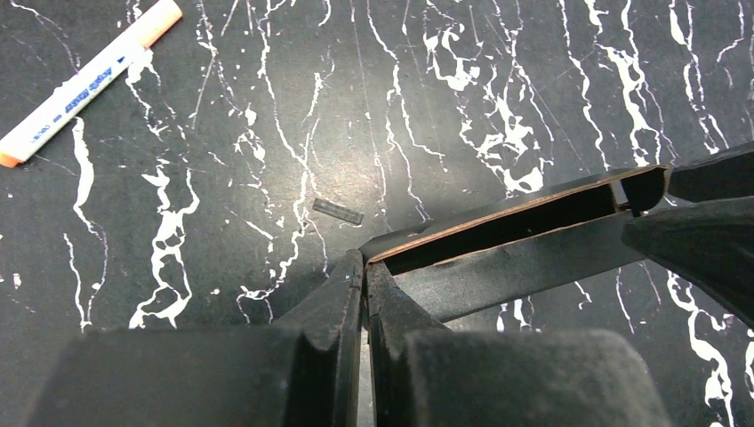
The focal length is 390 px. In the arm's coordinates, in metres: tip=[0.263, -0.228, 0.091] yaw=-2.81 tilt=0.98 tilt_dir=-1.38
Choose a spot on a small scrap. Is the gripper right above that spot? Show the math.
Small scrap: pixel (323, 206)
Spot straight below the gripper: (338, 259)
Offset right in the image ~ -0.010 m
Offset up in the image ~ 0.031 m
Image right, in the arm's axes = (cos(yaw), sin(yaw)) = (cos(-2.81), sin(-2.81)) = (-0.946, -0.326)
Image up, in the arm's axes = (-sin(yaw), cos(yaw)) = (0.326, -0.946)
Move = offset right * image right + offset up * image up = -0.010 * (-0.946, -0.326) + 0.031 * (0.326, -0.946) = (0.020, -0.026) m
Goal = tip + move = (0.263, -0.228) + (0.020, -0.026) = (0.283, -0.254) m
Distance to move = sqrt(0.020**2 + (-0.026)**2) = 0.033 m
Lined up (within 0.02 m)? 0.033 >= 0.02, so no
